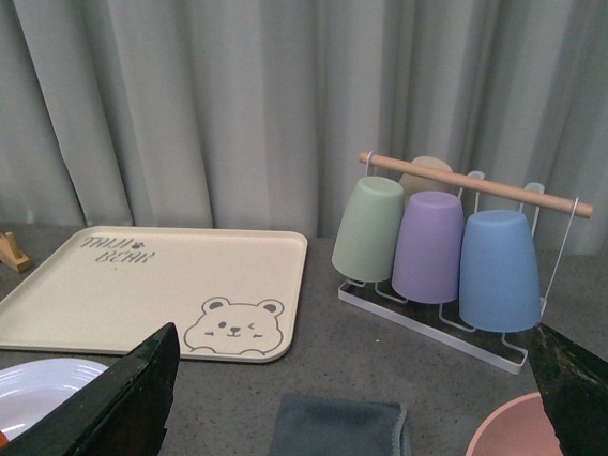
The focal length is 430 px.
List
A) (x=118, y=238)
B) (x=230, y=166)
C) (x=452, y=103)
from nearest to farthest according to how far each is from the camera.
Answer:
(x=452, y=103) < (x=230, y=166) < (x=118, y=238)

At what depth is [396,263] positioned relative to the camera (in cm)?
47.4

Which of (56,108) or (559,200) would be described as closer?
(559,200)

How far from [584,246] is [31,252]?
0.88 meters

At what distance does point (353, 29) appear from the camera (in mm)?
560

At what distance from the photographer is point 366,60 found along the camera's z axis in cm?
57.3

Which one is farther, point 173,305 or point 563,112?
point 563,112

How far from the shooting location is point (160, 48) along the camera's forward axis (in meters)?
0.56

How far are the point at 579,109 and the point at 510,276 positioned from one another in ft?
1.18

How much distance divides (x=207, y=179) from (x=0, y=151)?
342mm

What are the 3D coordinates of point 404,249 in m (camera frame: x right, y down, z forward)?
(0.107, 0.024, 0.455)

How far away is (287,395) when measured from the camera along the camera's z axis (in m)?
0.41

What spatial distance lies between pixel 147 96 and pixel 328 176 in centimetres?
28.7

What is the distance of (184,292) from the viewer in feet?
1.89

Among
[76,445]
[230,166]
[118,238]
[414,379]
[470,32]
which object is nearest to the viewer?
[76,445]

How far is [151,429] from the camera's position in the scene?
8.5 cm

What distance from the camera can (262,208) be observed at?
0.69 metres

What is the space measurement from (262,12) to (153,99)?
19.1 cm

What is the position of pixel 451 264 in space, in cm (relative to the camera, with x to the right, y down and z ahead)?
(15.2, 3.8, 43.6)

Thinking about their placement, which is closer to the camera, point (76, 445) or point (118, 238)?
point (76, 445)

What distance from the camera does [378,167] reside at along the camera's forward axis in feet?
1.73

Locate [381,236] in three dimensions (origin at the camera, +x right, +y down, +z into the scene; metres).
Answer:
(0.085, 0.009, 0.469)

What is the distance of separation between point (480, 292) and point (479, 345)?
0.291 ft
